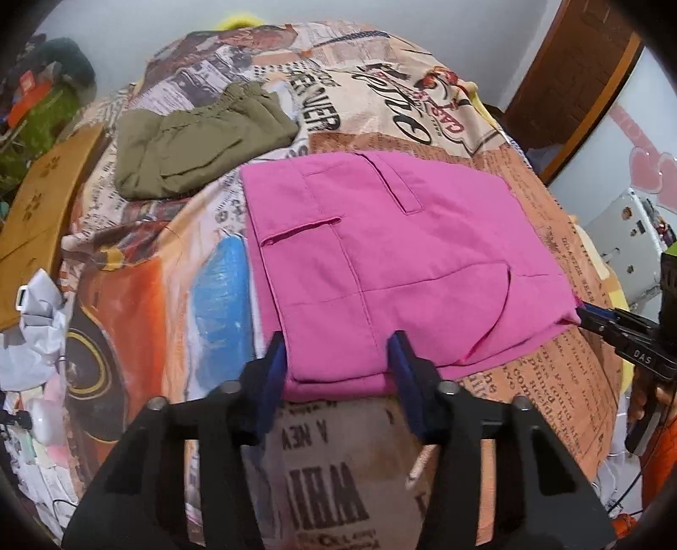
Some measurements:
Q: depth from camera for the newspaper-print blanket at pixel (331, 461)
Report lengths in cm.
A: Roughly 9.4 cm.
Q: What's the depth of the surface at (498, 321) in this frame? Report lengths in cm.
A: Roughly 12.6 cm.
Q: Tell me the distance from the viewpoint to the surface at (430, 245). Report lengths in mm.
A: Roughly 149 mm.
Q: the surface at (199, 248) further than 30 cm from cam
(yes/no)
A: No.
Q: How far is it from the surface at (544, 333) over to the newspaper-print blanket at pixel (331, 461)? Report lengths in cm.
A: Roughly 15.8 cm.
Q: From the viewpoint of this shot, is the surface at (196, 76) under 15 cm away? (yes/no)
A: No.
